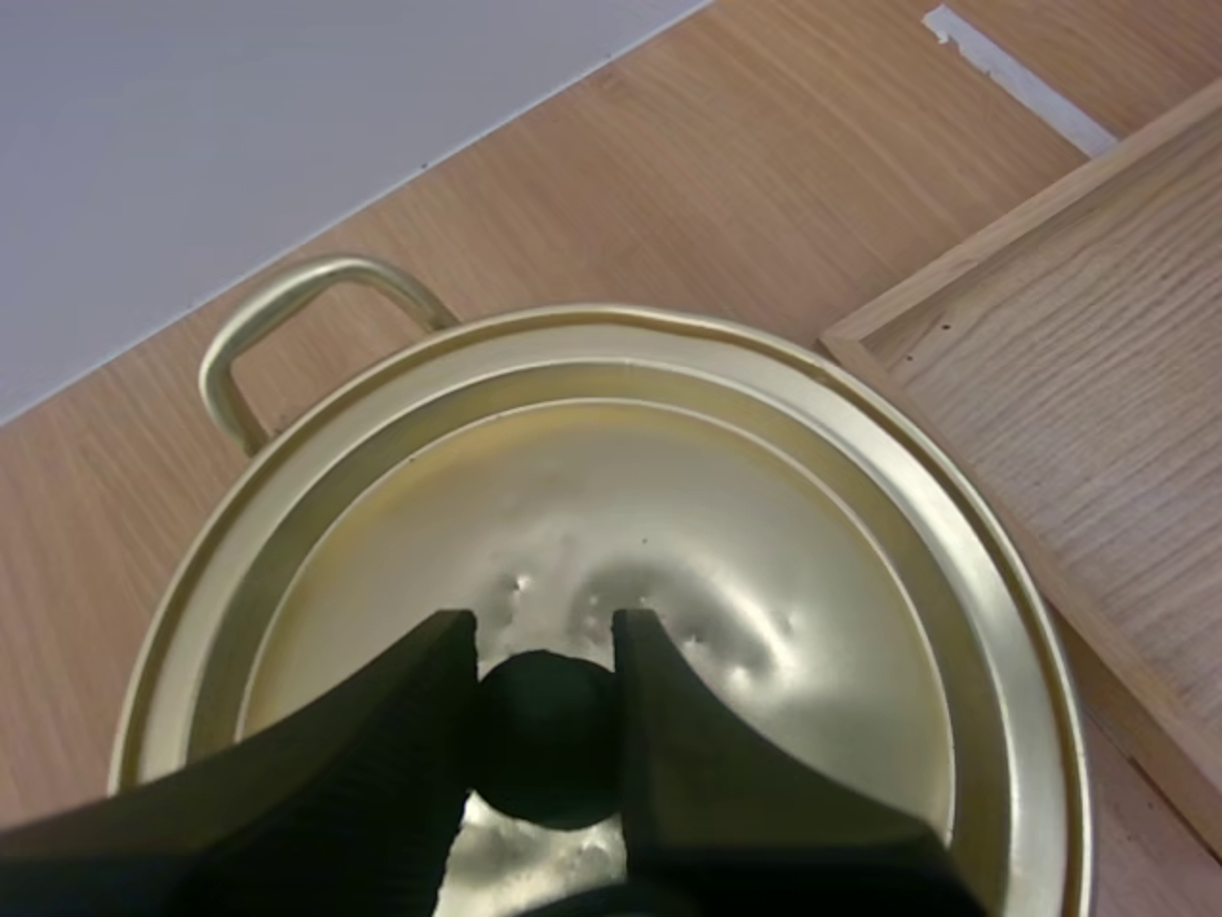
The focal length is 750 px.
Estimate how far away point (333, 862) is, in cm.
7.1
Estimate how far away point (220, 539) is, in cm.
14.6
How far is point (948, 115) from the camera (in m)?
0.26
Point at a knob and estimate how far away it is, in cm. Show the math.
Pixel: (548, 734)
Endpoints: (544, 650), (544, 826)
Apparent size = 826 − 650 = 176 px
Physical size ≈ 2.6 cm
Distance = focal length × physical size ÷ apparent size = 750 × 2.6 ÷ 176 = 11.1 cm
